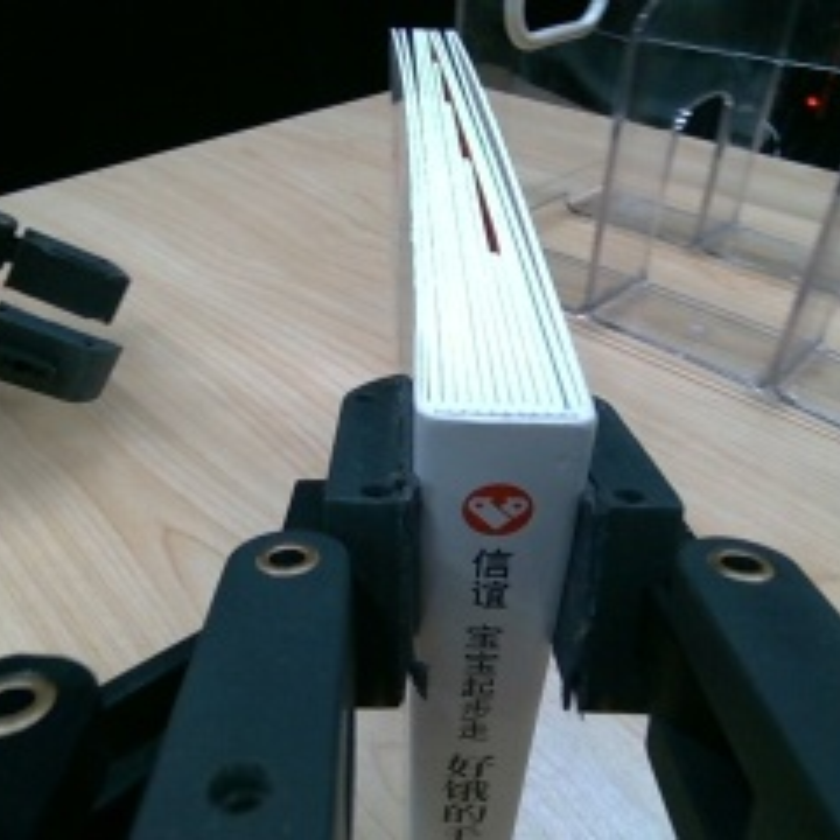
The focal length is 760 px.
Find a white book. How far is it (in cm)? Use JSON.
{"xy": [505, 407], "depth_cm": 7.3}
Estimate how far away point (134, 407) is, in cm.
28.4
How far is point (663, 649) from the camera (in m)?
0.075
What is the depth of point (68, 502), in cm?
24.3
